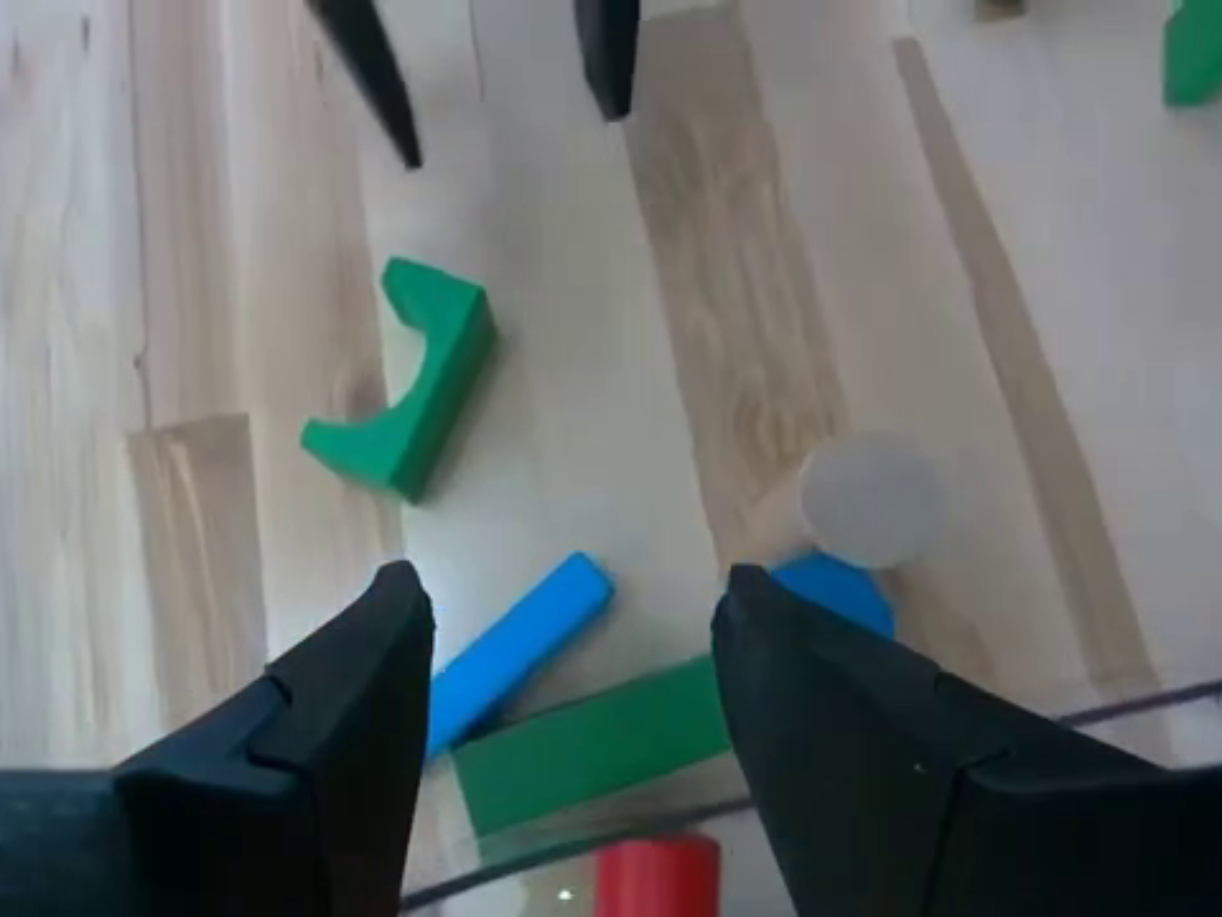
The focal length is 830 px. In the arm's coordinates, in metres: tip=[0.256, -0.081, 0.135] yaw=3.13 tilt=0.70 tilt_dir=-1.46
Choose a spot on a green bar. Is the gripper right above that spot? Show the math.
Green bar: pixel (591, 747)
Where the gripper would land: (579, 691)
Error right in the image ≈ 0.003 m
Error up in the image ≈ -0.015 m
Image right, in the arm's axes = (cos(yaw), sin(yaw)) = (cos(3.13), sin(3.13)) = (-1.000, 0.012)
Image up, in the arm's axes = (-sin(yaw), cos(yaw)) = (-0.012, -1.000)
Move = error right × image right + error up × image up = 0.003 × (-1.000, 0.012) + (-0.015) × (-0.012, -1.000) = (-0.003, 0.015) m
Target = tip + move = (0.256, -0.081) + (-0.003, 0.015) = (0.253, -0.066) m
Length of the move = √((-0.003)² + 0.015²) = 0.015 m
Lined up (within 0.02 m)? 0.015 < 0.02, so yes
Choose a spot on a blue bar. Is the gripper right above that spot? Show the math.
Blue bar: pixel (512, 648)
Where the gripper would land: (579, 691)
Error right in the image ≈ -0.015 m
Error up in the image ≈ 0.009 m
Image right, in the arm's axes = (cos(yaw), sin(yaw)) = (cos(3.13), sin(3.13)) = (-1.000, 0.012)
Image up, in the arm's axes = (-sin(yaw), cos(yaw)) = (-0.012, -1.000)
Move = error right × image right + error up × image up = -0.015 × (-1.000, 0.012) + 0.009 × (-0.012, -1.000) = (0.015, -0.009) m
Target = tip + move = (0.256, -0.081) + (0.015, -0.009) = (0.271, -0.090) m
Length of the move = √(0.015² + (-0.009)²) = 0.017 m
Lined up (within 0.02 m)? 0.017 < 0.02, so yes
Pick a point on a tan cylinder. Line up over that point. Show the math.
Tan cylinder: pixel (869, 497)
Where the gripper would land: (579, 691)
Error right in the image ≈ 0.063 m
Error up in the image ≈ 0.034 m
Image right, in the arm's axes = (cos(yaw), sin(yaw)) = (cos(3.13), sin(3.13)) = (-1.000, 0.012)
Image up, in the arm's axes = (-sin(yaw), cos(yaw)) = (-0.012, -1.000)
Move = error right × image right + error up × image up = 0.063 × (-1.000, 0.012) + 0.034 × (-0.012, -1.000) = (-0.063, -0.033) m
Target = tip + move = (0.256, -0.081) + (-0.063, -0.033) = (0.193, -0.114) m
Length of the move = √((-0.063)² + (-0.033)²) = 0.071 m
Lined up to begin with (within 0.02 m)? 0.071 ≥ 0.02, so no
